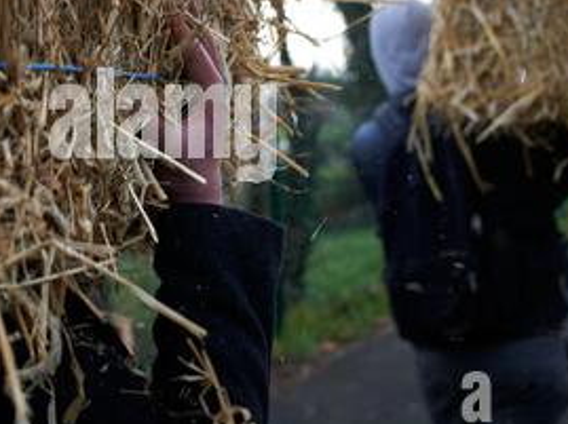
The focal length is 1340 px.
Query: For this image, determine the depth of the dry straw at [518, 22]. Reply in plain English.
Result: 266 centimeters or so.
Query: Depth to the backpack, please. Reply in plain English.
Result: Maybe 269 centimeters.
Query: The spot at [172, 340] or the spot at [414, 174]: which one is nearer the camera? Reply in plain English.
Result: The spot at [172, 340] is nearer the lens.
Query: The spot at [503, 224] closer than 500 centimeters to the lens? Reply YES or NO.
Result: YES.
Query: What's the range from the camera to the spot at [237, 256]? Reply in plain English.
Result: The camera is 172 centimeters from the spot at [237, 256].
